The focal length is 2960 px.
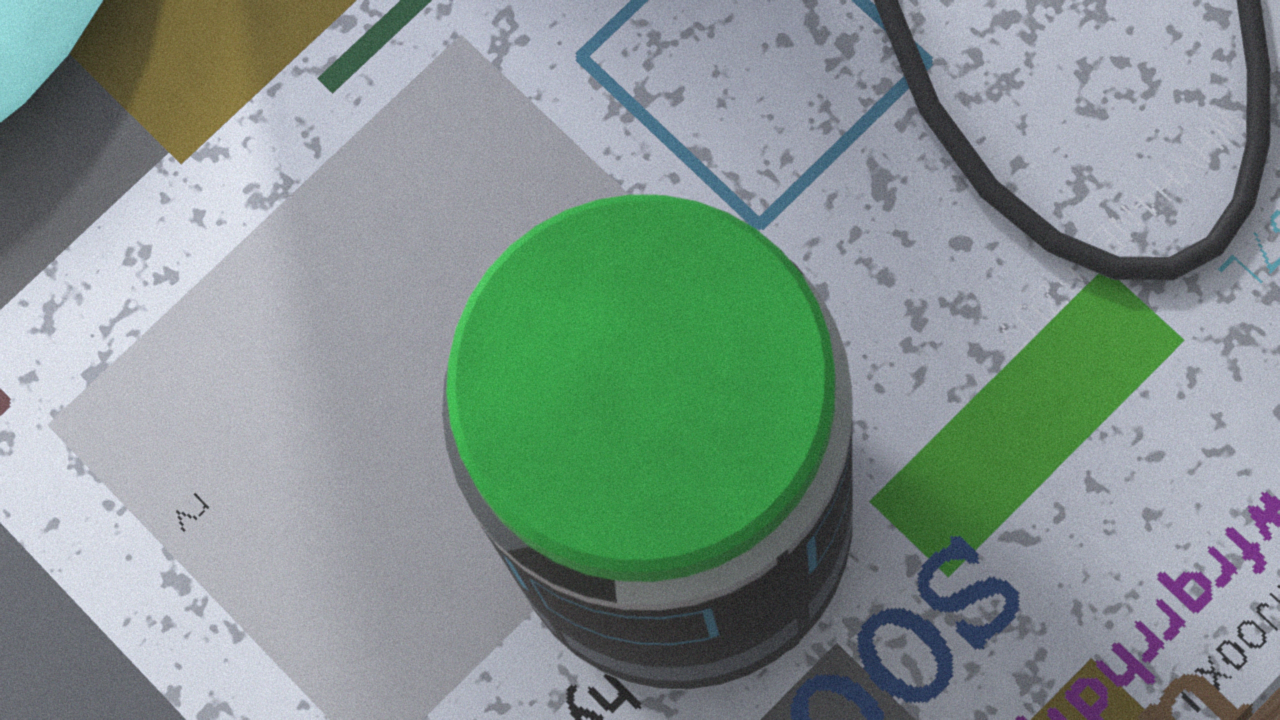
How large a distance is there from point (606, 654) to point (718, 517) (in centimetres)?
10.7

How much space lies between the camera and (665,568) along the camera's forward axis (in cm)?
57.1

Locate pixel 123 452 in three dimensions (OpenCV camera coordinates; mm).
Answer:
(-128, 23, 736)

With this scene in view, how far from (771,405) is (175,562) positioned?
21.1 cm

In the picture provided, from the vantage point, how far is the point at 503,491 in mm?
576

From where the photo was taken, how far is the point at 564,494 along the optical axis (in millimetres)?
575

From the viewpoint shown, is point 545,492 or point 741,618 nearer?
point 545,492

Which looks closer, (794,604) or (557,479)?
(557,479)

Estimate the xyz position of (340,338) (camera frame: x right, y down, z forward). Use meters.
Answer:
(-0.075, -0.005, 0.740)

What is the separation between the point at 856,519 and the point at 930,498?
0.019 metres

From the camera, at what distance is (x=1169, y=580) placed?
2.329ft

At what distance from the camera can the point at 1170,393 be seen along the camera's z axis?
2.366 feet

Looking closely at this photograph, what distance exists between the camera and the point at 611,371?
58.0 cm

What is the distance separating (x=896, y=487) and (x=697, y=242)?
154 mm

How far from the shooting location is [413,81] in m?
0.755

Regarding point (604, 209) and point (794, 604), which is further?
point (794, 604)

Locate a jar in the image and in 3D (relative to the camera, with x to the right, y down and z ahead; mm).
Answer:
(656,438), at (3, 15, 576)

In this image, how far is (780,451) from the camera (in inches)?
22.59
